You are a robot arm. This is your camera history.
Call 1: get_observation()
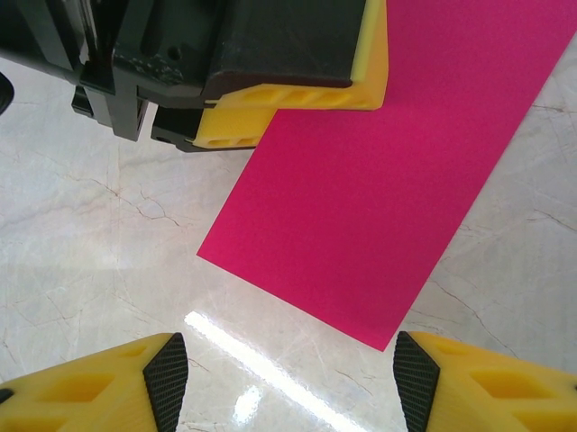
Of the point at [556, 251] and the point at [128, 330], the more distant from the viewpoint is the point at [128, 330].
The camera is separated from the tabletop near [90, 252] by 8.8 inches.
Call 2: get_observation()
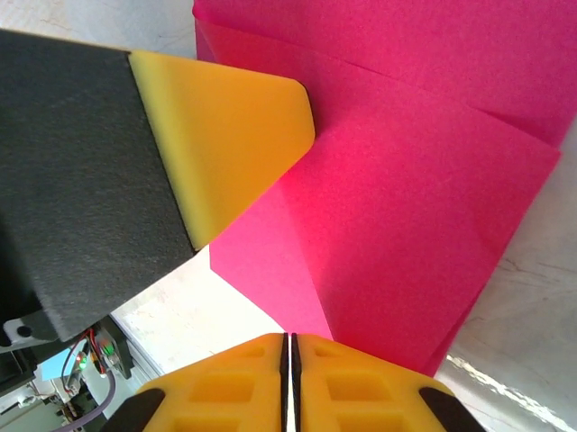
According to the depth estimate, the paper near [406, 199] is 3.0 inches from the camera.
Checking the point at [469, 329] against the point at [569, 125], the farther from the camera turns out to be the point at [469, 329].
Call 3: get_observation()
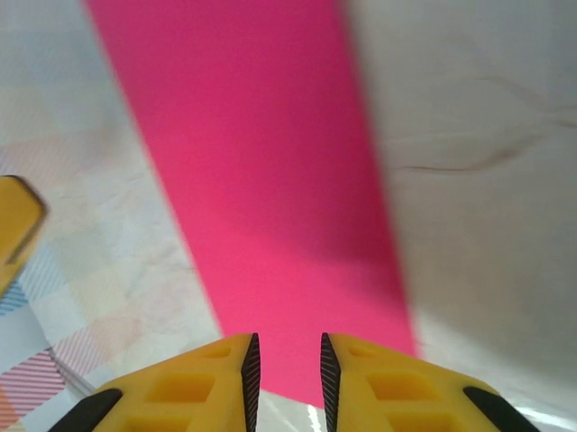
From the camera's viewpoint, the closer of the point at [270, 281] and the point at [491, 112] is the point at [491, 112].
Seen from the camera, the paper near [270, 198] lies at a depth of 4.7 inches.
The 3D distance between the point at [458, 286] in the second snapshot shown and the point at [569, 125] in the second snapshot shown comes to 1.5 inches.
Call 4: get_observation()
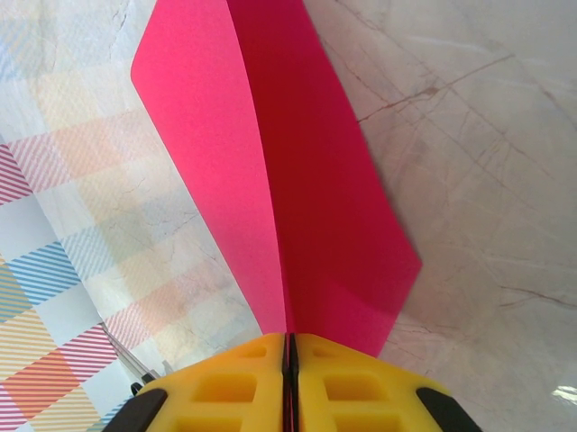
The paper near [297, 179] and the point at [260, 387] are 1.9 inches apart.
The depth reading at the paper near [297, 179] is 3.5 inches.
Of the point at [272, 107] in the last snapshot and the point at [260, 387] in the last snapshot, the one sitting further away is the point at [272, 107] in the last snapshot.
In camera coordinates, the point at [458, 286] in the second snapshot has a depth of 3.0 inches.
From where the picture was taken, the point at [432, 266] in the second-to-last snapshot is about 3.5 inches away.
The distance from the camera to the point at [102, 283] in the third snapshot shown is 10.6 inches.
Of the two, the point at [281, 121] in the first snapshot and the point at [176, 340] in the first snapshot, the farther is the point at [281, 121] in the first snapshot.
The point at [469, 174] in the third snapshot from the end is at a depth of 2.6 inches.
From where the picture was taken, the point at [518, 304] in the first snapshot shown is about 5.7 inches away.
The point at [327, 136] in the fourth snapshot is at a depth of 3.3 inches.
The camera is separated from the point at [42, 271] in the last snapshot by 23.1 inches.
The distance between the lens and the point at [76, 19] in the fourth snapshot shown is 6.5 inches.
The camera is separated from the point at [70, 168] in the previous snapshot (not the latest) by 8.8 inches.
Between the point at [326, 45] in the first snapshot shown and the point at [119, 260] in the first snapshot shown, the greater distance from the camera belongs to the point at [119, 260] in the first snapshot shown.
